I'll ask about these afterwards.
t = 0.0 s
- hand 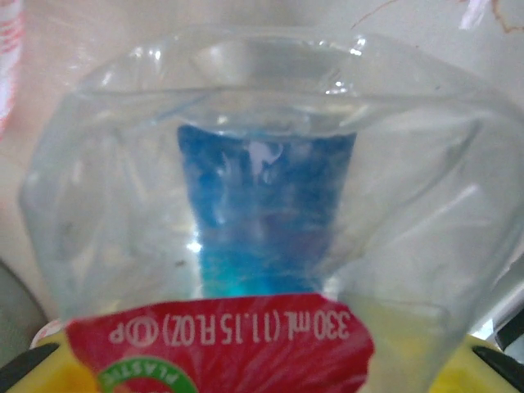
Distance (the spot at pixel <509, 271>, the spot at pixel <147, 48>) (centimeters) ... 19
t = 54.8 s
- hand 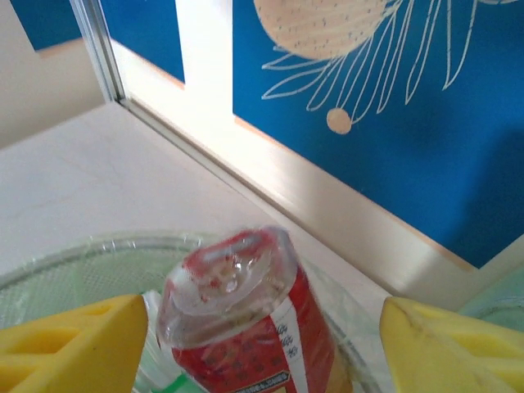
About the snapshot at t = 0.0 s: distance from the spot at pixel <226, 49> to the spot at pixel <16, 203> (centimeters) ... 14
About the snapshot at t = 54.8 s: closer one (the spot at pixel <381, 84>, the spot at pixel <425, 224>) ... spot at pixel <381, 84>
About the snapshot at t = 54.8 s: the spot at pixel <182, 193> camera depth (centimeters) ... 59
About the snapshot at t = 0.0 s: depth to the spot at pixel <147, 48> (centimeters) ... 12
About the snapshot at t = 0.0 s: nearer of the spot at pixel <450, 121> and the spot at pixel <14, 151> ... spot at pixel <450, 121>
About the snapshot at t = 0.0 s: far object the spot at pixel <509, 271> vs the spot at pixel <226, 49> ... spot at pixel <509, 271>
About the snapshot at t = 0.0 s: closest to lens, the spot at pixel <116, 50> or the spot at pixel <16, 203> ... spot at pixel <116, 50>
